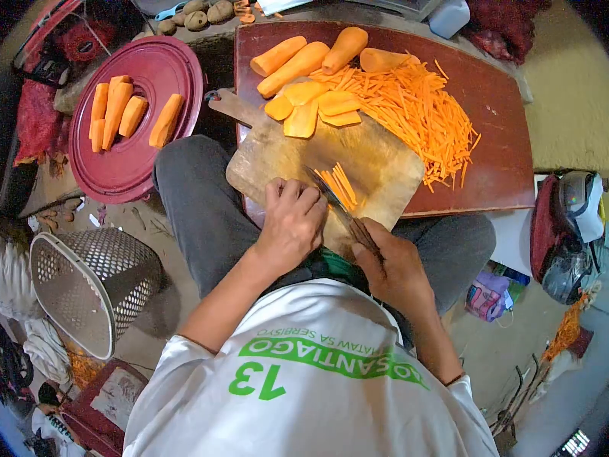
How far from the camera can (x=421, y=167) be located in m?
0.384

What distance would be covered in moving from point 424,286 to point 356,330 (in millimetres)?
109

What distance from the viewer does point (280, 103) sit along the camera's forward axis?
0.341m

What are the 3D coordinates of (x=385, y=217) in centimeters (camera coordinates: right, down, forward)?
(14.2, -2.0, 39.1)

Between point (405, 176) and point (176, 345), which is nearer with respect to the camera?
point (176, 345)

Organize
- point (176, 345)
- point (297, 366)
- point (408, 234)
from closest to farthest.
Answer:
point (297, 366), point (176, 345), point (408, 234)

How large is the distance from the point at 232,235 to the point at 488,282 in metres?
1.237

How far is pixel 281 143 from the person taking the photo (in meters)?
0.363

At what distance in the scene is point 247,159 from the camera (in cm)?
36.0

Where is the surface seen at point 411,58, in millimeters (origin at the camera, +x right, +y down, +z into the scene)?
(225, -360, 354)

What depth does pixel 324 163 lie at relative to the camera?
37.1cm

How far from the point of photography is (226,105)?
344 mm

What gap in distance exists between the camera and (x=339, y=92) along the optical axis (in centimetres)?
34.7

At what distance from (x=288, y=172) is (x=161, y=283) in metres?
0.724

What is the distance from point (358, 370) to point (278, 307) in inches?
6.12

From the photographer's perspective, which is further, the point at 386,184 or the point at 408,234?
the point at 408,234

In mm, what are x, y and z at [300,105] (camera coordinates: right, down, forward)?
(-7, -201, 344)

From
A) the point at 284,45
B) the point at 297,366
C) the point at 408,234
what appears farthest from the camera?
the point at 408,234

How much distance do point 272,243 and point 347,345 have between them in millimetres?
165

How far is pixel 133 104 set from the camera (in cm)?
36.3

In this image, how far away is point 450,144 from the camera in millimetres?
377

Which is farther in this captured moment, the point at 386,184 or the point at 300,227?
the point at 386,184

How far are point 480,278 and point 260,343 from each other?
4.104 feet
